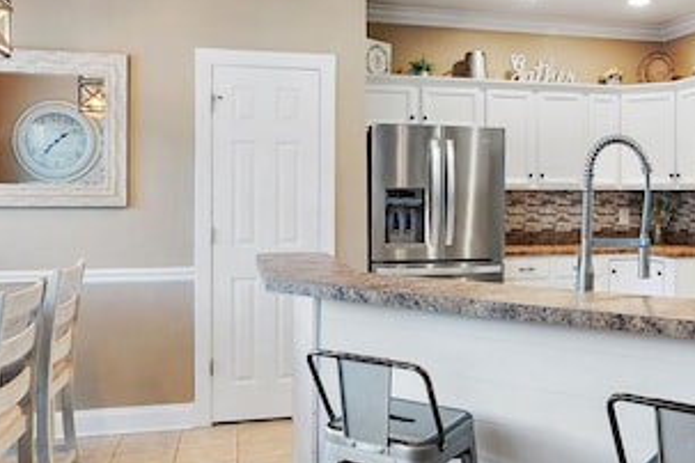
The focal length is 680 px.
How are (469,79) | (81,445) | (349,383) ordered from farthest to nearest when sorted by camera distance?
(469,79)
(81,445)
(349,383)

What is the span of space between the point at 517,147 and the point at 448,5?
1.15m

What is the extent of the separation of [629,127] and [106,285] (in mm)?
3772

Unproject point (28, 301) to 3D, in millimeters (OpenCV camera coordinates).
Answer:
(-983, 214, 2275)

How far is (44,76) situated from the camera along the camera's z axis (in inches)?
146

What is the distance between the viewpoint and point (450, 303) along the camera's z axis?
1.70m

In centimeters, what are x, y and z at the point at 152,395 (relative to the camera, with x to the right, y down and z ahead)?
(-104, 89, 392)

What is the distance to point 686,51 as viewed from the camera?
5085mm

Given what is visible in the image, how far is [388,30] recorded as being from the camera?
16.4ft

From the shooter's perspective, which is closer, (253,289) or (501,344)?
(501,344)

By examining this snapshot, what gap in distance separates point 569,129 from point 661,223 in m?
1.18

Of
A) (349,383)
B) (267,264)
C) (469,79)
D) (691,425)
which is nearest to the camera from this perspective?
(691,425)

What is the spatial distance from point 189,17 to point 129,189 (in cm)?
100

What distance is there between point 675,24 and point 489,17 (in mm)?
1525

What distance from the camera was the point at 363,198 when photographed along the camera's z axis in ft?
13.4

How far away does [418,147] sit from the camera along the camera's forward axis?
4.20m

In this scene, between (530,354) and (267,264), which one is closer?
(530,354)

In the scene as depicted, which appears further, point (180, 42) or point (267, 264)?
point (180, 42)

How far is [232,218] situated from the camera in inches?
155

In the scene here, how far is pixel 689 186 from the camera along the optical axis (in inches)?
184

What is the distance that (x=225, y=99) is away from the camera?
3.89 meters

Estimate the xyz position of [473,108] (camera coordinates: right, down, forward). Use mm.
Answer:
(917, -880, 4776)

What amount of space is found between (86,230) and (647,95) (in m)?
3.95
